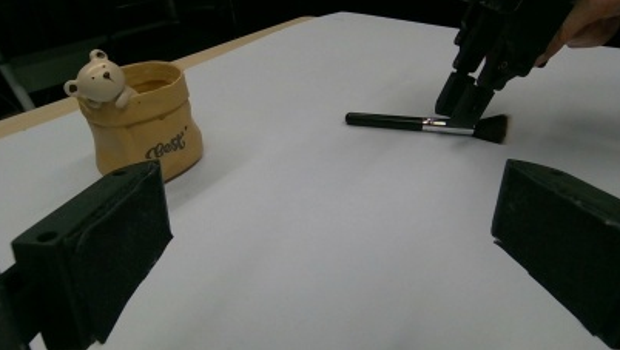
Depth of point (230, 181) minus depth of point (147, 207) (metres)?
0.188
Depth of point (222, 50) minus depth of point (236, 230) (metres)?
0.348
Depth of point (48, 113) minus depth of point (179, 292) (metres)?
0.220
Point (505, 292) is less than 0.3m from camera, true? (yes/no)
Yes.
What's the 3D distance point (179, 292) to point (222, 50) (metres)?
0.485
